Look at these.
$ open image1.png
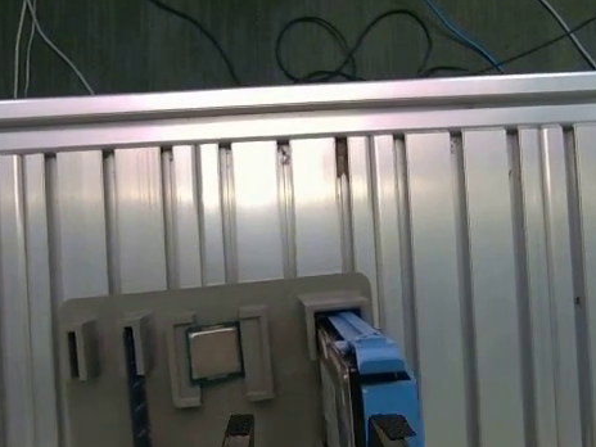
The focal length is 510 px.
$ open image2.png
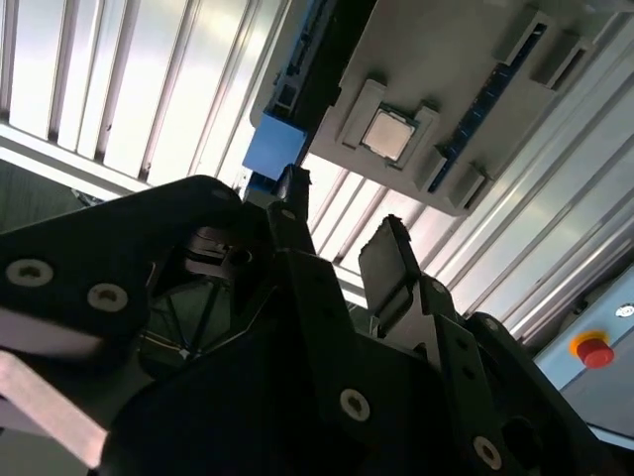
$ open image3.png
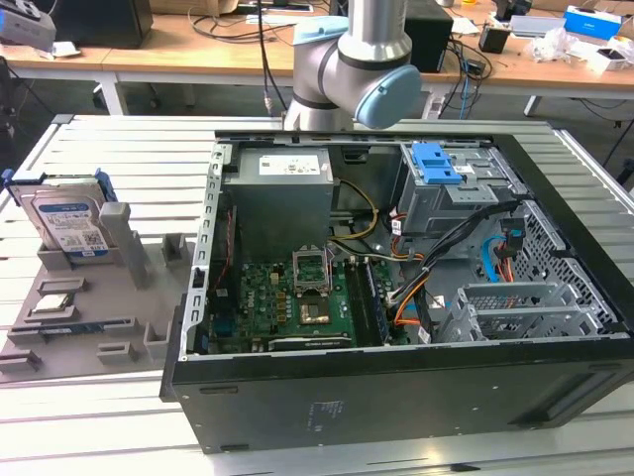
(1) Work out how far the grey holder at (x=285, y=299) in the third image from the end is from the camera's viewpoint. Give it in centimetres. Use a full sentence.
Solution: The distance from the camera to the grey holder at (x=285, y=299) in the third image from the end comes out to 33.7 centimeters.
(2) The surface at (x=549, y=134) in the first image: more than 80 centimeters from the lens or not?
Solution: Nope.
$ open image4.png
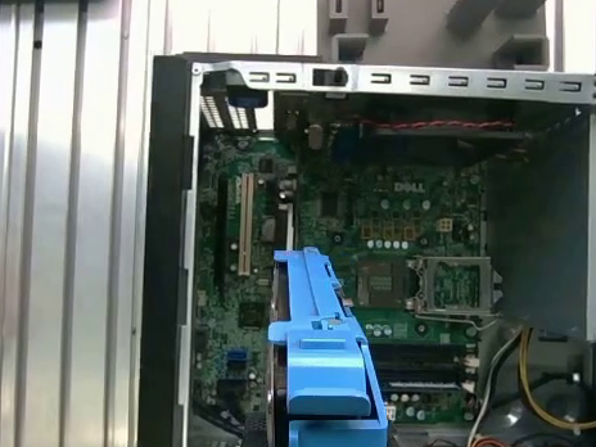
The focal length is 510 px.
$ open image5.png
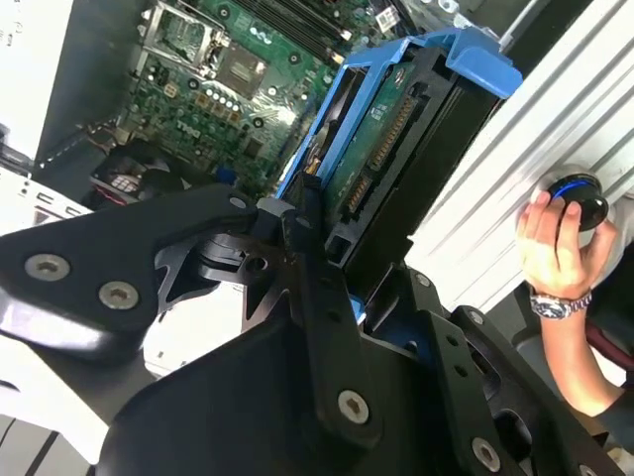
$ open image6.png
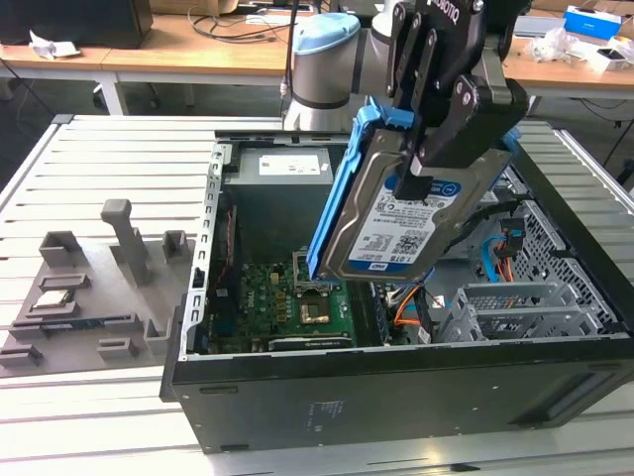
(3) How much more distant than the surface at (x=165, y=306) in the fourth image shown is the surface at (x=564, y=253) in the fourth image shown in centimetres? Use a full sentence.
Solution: The offset in depth of the surface at (x=564, y=253) in the fourth image shown relative to the surface at (x=165, y=306) in the fourth image shown is 5.3 centimeters.
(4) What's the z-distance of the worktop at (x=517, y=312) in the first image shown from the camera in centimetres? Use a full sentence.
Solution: The camera is separated from the worktop at (x=517, y=312) in the first image shown by 35.5 centimeters.
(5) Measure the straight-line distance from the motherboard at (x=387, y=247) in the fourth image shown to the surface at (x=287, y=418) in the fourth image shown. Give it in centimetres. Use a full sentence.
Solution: Measured point to point, the motherboard at (x=387, y=247) in the fourth image shown and the surface at (x=287, y=418) in the fourth image shown are 33.0 centimeters apart.
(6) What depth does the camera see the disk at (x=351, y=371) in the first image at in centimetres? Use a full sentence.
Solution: Along the camera's viewing axis, the disk at (x=351, y=371) in the first image is 19.2 centimeters out.
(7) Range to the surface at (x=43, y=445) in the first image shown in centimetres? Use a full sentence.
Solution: The surface at (x=43, y=445) in the first image shown appears at a camera distance of 33.3 centimeters.
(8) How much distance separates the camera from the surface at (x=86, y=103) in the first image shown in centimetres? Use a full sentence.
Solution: From the lens, the surface at (x=86, y=103) in the first image shown is about 34.6 centimeters away.
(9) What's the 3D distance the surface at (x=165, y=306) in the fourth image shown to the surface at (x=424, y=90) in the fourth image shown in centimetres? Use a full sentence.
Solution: The distance from the surface at (x=165, y=306) in the fourth image shown to the surface at (x=424, y=90) in the fourth image shown is 18.8 centimeters.
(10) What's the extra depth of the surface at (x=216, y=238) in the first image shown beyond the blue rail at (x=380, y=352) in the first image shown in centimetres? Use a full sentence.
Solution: The depth of the surface at (x=216, y=238) in the first image shown exceeds that of the blue rail at (x=380, y=352) in the first image shown by 15.7 centimeters.
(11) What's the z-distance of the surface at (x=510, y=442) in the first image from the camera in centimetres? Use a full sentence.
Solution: The distance between the lens and the surface at (x=510, y=442) in the first image is 34.8 centimeters.
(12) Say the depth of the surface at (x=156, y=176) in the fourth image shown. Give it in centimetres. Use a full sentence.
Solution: The z-distance from the camera to the surface at (x=156, y=176) in the fourth image shown is 28.0 centimeters.
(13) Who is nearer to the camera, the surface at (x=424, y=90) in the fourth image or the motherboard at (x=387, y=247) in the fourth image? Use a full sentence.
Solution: Between the surface at (x=424, y=90) in the fourth image and the motherboard at (x=387, y=247) in the fourth image, the one more in the foreground is the surface at (x=424, y=90) in the fourth image.
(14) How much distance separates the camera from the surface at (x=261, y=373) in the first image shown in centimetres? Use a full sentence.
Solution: Along the camera's viewing axis, the surface at (x=261, y=373) in the first image shown is 32.7 centimeters out.
